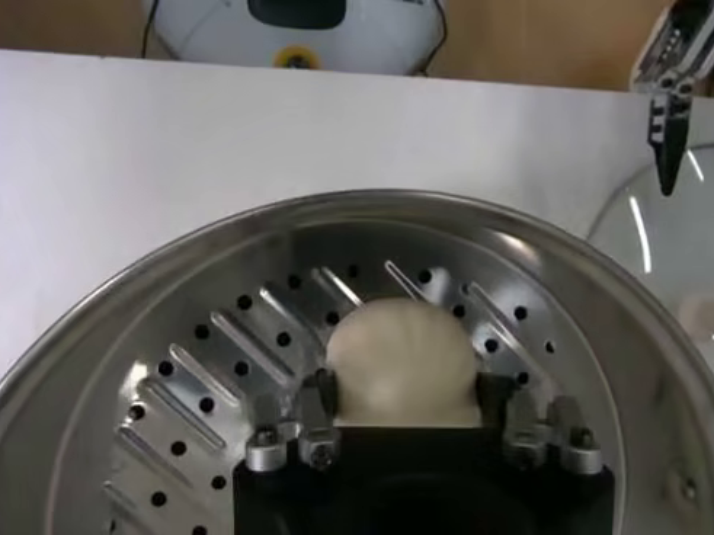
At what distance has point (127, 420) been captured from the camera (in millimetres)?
220

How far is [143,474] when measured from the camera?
0.222 metres

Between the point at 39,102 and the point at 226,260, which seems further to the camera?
the point at 39,102

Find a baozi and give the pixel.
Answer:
[399, 364]

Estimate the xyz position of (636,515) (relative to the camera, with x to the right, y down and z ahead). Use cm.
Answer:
(14.4, 12.8, 23.5)

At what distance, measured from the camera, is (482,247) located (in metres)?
0.232

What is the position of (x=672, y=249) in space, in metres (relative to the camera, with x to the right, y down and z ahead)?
(0.280, -0.016, 0.404)

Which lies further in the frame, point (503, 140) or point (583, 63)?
point (583, 63)

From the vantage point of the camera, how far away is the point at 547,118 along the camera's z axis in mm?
393

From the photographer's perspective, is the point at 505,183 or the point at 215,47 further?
the point at 215,47

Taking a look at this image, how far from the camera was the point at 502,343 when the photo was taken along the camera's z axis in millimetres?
240

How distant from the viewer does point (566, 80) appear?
1063 mm

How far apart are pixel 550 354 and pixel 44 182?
0.353 meters

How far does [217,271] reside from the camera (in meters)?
0.221

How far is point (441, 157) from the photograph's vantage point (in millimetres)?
382

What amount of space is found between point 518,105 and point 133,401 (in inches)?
13.83

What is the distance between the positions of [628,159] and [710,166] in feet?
0.256

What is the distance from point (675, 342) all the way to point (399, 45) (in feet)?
2.761
